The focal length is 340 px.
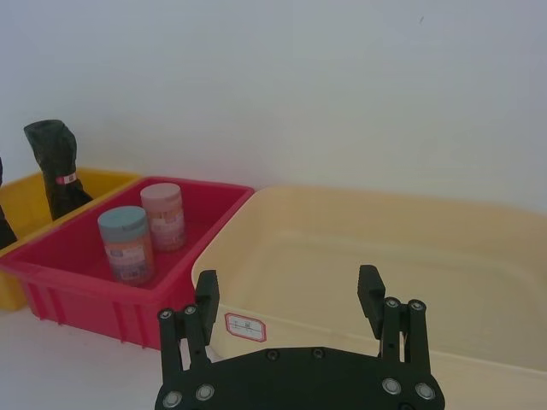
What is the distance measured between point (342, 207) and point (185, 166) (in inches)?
9.42

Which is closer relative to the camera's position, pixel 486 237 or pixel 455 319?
pixel 455 319

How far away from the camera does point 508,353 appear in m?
0.295

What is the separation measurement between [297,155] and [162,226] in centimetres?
19.7

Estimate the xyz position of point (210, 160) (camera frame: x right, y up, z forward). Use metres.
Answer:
(-0.093, 0.066, 0.490)

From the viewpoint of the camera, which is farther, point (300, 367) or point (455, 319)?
point (455, 319)

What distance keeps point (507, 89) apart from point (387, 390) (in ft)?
1.147

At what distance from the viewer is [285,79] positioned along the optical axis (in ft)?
1.329

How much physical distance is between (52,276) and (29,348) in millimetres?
80

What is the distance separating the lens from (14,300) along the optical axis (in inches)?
13.57

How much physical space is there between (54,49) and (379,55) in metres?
0.458

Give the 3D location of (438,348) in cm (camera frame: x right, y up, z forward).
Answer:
(14.7, -13.0, 30.1)

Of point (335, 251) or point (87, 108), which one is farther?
point (87, 108)

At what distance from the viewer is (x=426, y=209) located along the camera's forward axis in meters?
0.410

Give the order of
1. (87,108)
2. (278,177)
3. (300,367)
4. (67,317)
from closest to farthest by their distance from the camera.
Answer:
(300,367) → (67,317) → (278,177) → (87,108)

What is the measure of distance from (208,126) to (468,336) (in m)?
0.392

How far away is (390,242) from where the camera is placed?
44.3 centimetres

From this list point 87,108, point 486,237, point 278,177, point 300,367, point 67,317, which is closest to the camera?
point 300,367

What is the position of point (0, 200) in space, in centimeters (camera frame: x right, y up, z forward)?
(-39.0, 0.7, 47.2)

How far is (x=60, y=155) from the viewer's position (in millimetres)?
432

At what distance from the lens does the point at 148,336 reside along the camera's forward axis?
298 millimetres

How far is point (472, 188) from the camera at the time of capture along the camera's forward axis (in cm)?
38.4

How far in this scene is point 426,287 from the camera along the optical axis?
1.229 ft
